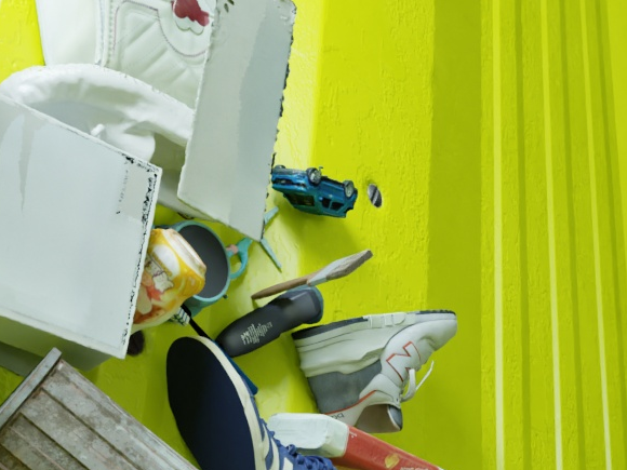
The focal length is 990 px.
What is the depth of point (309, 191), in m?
1.035
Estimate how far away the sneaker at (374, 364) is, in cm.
105.8
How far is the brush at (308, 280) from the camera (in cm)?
93.0
